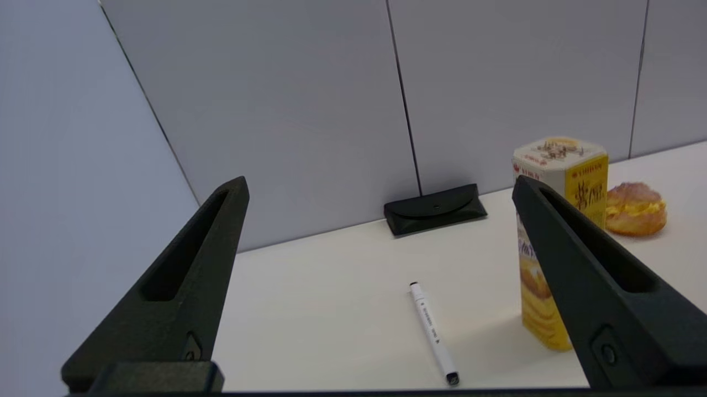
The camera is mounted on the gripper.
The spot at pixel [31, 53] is 0.403 metres above the tabletop.
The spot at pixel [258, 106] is 0.265 metres above the tabletop.
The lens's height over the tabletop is 0.345 metres.
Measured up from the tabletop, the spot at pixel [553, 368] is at 0.000 metres.
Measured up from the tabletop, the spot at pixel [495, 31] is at 0.280 metres.
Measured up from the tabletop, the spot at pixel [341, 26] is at 0.347 metres.
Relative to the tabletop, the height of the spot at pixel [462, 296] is 0.000 metres.
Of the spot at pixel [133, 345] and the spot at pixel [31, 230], the spot at pixel [31, 230] is lower.
